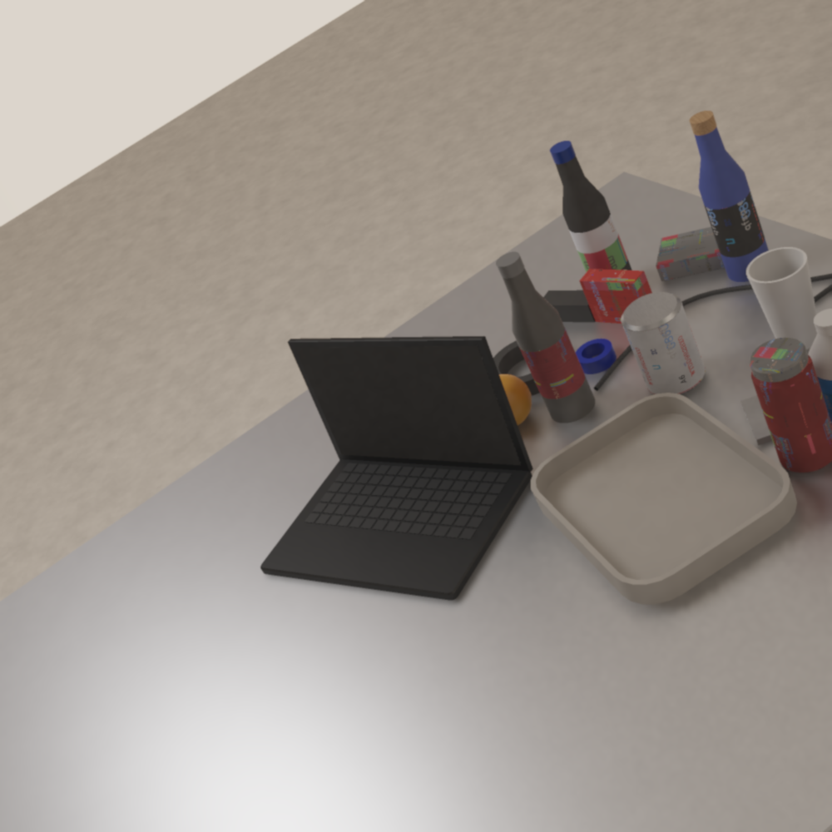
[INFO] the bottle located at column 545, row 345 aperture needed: 0.06 metres
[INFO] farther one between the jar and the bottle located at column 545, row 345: the bottle
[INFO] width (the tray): 0.22 metres
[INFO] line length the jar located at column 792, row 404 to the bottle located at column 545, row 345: 0.34 metres
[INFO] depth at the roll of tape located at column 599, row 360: 1.69 metres
